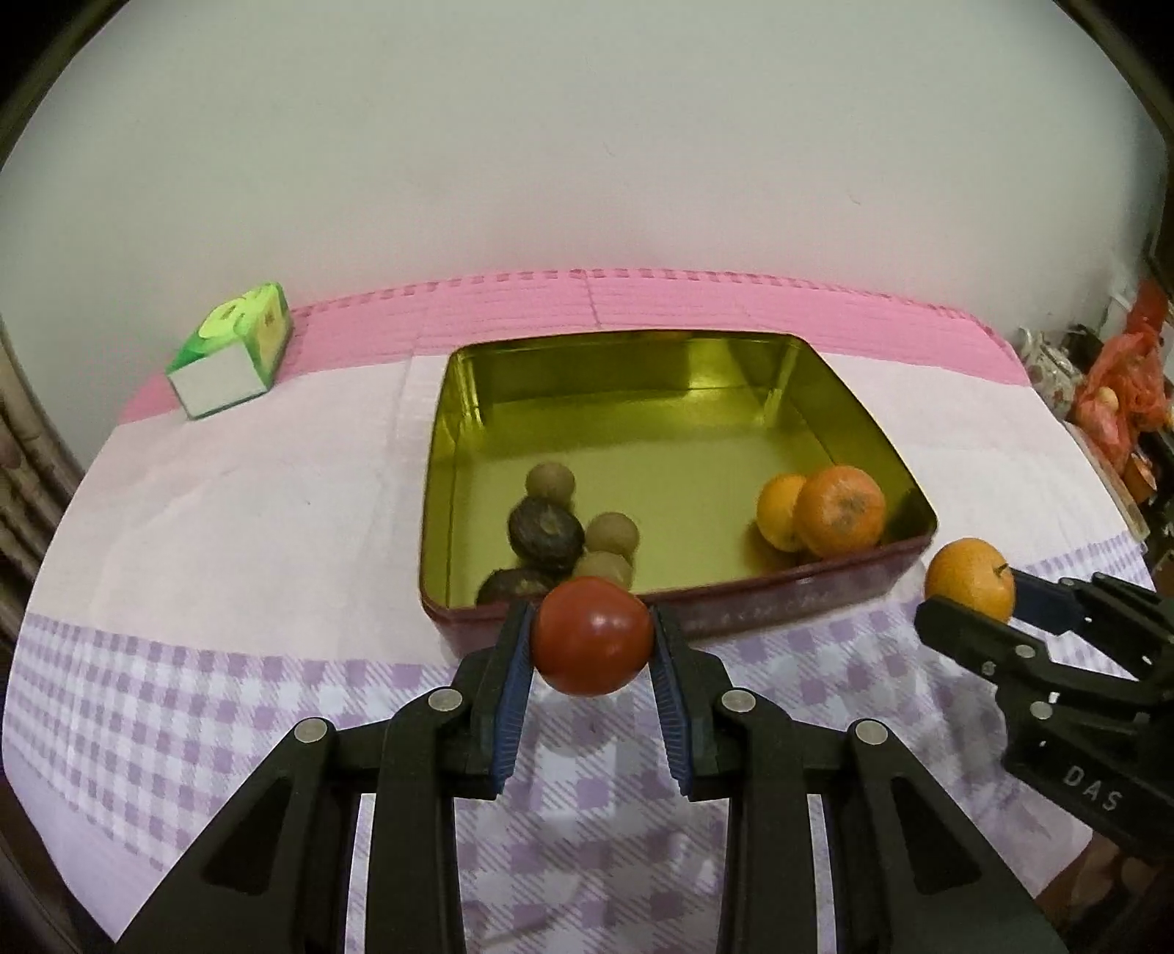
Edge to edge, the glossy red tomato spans 30 mm.
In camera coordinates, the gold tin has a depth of 282 mm.
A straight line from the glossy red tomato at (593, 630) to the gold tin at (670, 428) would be 202 mm long.
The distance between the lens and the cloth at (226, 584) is 198 mm.
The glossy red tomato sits 102 mm from the camera.
